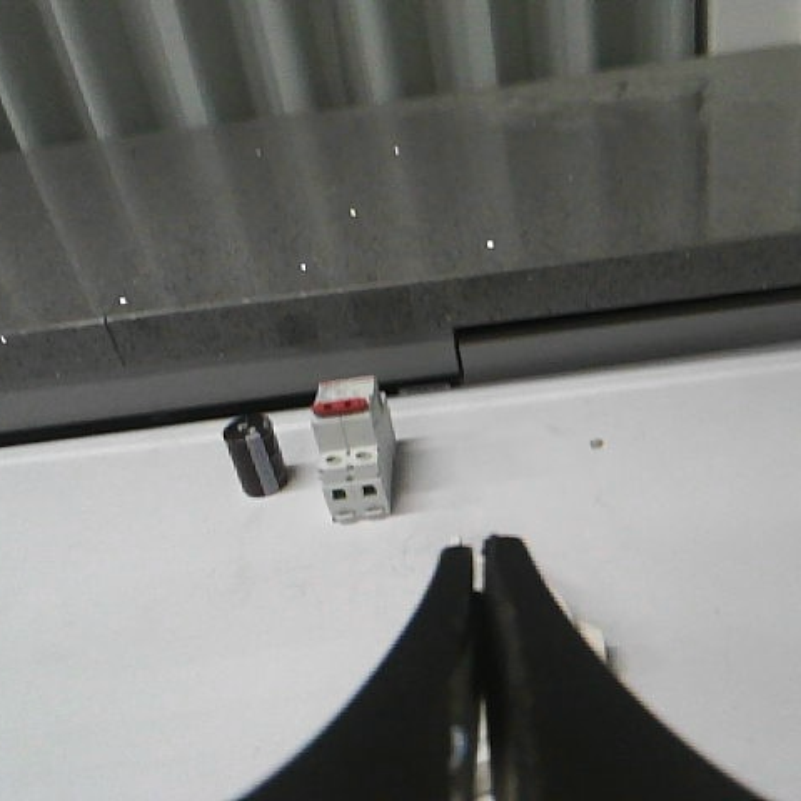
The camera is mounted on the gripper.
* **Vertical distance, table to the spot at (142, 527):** 0.000 meters
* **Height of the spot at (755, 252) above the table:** 0.082 meters
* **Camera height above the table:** 0.315 meters
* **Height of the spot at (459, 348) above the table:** 0.029 meters
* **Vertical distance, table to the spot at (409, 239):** 0.092 meters
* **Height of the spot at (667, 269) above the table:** 0.079 meters
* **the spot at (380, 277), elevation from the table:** 0.094 meters
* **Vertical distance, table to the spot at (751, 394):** 0.000 meters
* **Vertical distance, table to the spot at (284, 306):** 0.089 meters
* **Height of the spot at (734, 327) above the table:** 0.018 meters
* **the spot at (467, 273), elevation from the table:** 0.093 meters
